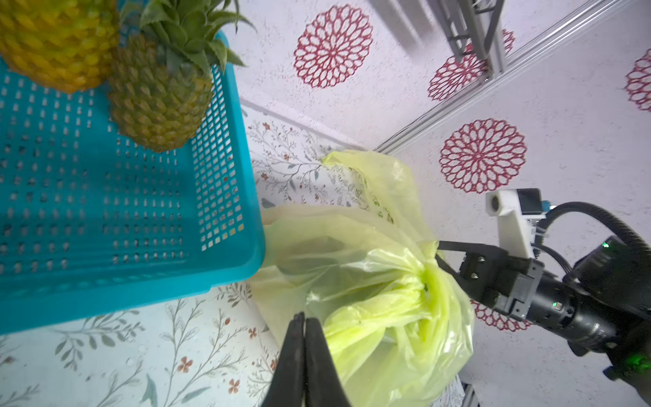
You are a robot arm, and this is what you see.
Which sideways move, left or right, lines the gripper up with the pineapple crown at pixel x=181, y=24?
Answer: left
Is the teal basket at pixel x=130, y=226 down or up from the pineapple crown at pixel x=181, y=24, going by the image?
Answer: down
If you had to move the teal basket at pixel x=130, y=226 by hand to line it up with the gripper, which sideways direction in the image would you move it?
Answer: right
